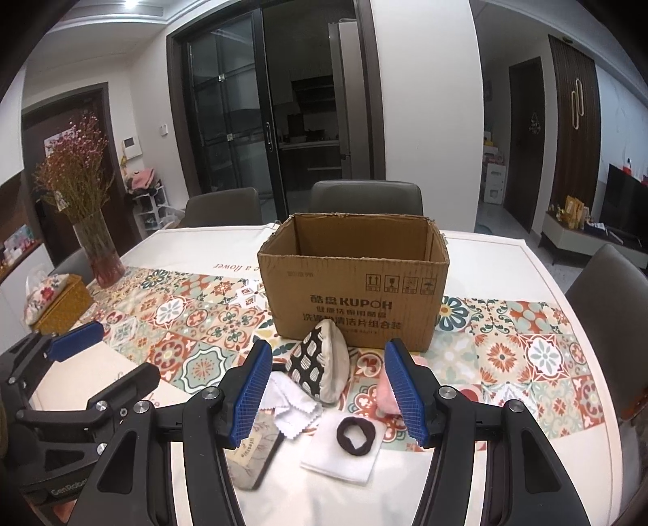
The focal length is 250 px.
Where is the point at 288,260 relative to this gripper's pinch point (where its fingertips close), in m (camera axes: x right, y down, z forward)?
(-0.047, -0.058, 0.164)

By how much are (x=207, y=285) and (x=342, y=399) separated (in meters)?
0.409

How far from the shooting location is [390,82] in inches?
40.60

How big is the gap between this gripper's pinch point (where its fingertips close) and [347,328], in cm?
21.2

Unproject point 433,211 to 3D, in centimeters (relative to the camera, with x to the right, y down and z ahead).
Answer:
(65.6, -42.0, 141.1)

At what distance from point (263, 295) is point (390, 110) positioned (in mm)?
1262

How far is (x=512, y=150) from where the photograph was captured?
2.338 metres

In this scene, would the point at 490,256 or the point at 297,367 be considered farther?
the point at 490,256

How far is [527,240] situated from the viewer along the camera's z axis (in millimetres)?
2032

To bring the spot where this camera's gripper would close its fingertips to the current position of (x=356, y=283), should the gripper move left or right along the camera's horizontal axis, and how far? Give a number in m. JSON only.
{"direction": "right", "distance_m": 0.032}

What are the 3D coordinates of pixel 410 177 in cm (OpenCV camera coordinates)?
(48.7, -59.9, 133.6)

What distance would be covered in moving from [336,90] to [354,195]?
1156mm

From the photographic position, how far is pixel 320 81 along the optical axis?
2674mm

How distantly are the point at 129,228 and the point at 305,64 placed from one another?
3050 millimetres

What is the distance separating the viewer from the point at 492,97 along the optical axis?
7.799 feet

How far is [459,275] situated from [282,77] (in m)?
3.780

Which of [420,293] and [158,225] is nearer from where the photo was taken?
[420,293]

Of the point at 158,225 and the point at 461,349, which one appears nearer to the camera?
the point at 461,349

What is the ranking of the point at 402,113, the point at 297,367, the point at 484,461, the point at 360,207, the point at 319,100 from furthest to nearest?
the point at 319,100, the point at 402,113, the point at 360,207, the point at 297,367, the point at 484,461

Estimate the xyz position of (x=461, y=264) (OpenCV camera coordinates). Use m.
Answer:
(0.305, -0.034, 0.516)

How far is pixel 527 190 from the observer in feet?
6.921

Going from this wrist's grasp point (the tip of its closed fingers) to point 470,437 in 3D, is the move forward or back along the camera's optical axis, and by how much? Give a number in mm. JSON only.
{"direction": "back", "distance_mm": 75}

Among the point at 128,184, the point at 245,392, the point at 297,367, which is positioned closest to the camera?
the point at 245,392

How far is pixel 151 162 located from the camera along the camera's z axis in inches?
65.40

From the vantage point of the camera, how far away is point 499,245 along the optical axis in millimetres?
571

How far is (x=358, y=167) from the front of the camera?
155.4 cm

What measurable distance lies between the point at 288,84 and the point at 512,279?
3.775m
